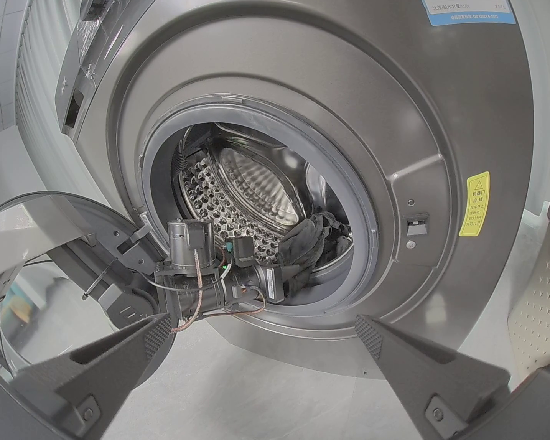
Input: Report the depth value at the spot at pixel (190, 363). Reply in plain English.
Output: The spot at pixel (190, 363) sits about 58.4 cm away.
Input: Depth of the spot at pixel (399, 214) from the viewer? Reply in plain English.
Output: It's 15.1 cm away.
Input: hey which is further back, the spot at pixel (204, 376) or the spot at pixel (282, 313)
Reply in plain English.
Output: the spot at pixel (204, 376)
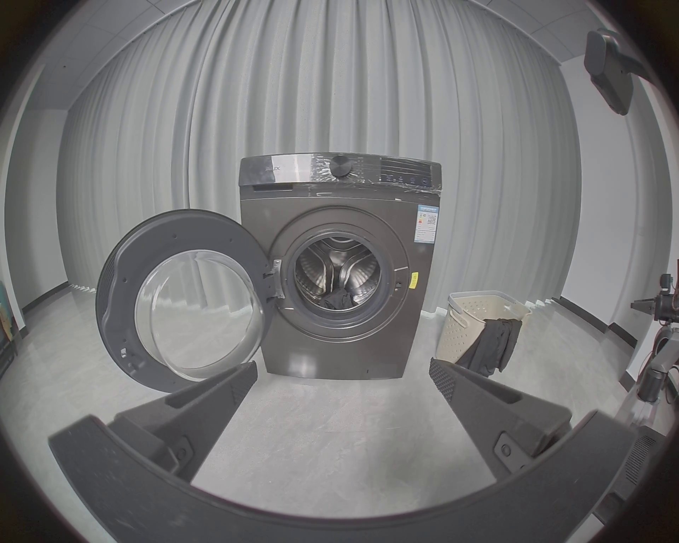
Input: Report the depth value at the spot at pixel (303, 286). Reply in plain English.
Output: The spot at pixel (303, 286) sits about 70.3 cm away.
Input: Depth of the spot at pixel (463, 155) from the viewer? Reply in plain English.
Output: It's 91.4 cm away.
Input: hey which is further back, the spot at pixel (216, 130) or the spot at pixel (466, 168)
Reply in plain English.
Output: the spot at pixel (466, 168)
